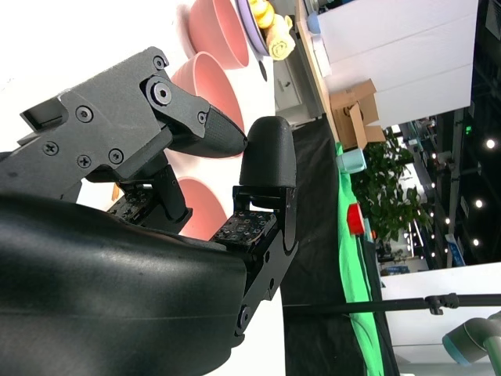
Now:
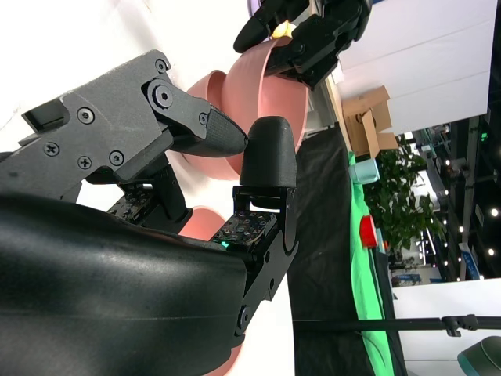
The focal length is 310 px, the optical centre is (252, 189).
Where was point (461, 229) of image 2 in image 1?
[447, 220]
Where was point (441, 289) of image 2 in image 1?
[427, 276]
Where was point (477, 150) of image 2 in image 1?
[461, 143]
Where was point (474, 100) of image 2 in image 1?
[458, 93]
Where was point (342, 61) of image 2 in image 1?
[329, 55]
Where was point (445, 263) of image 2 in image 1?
[433, 254]
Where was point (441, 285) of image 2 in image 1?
[428, 272]
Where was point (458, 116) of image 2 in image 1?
[442, 108]
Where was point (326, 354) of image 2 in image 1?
[315, 337]
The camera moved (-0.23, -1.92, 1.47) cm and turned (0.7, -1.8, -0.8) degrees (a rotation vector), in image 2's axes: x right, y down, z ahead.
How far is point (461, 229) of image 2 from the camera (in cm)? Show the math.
Match in image 1: (447, 220)
Lens distortion: small
Without the rotation = (447, 220) rotated by (-0.7, 1.8, 0.8) degrees = (461, 227)
Shift in y = 227 - 229 = -2 px, too small to triangulate
Estimated depth ≈ 432.8 cm
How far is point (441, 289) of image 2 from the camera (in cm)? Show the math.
Match in image 1: (427, 276)
Lens distortion: small
Without the rotation = (427, 276) rotated by (-0.7, 1.8, 0.8) degrees = (439, 284)
Shift in y = 284 - 289 = -5 px, too small to triangulate
Estimated depth ≈ 158.4 cm
